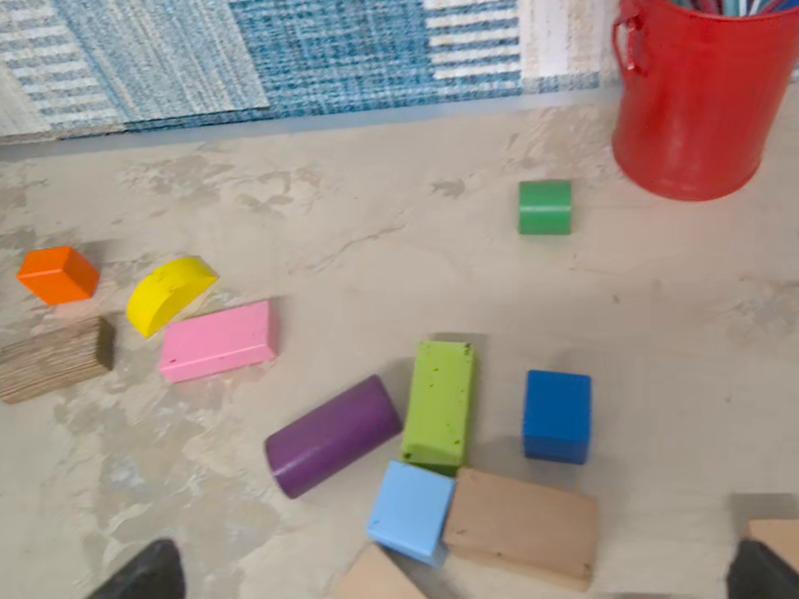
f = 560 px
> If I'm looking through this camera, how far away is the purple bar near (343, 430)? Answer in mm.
The depth is 258 mm.
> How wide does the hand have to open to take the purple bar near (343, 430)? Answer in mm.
Best guess: 28 mm.
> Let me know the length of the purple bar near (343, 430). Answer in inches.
around 2.4 in
